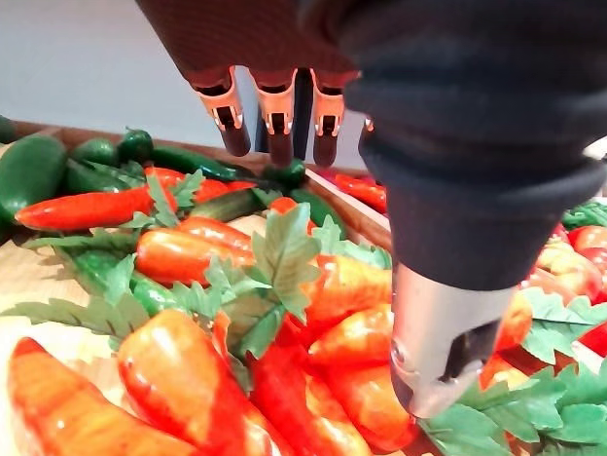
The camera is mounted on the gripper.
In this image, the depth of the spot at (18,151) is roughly 29.4 cm.
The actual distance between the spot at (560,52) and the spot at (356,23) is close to 3.3 cm.
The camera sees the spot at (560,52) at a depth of 4.1 cm.
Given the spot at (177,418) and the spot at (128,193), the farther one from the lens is the spot at (128,193).
